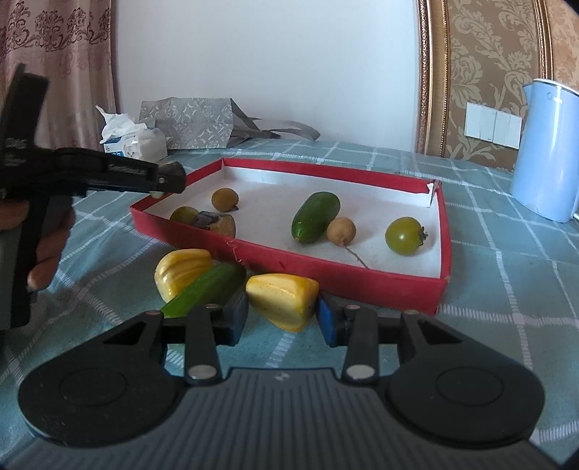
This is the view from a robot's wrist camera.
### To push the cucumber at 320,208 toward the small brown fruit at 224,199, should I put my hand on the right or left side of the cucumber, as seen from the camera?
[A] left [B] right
B

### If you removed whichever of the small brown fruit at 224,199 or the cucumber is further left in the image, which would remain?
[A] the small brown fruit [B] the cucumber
B

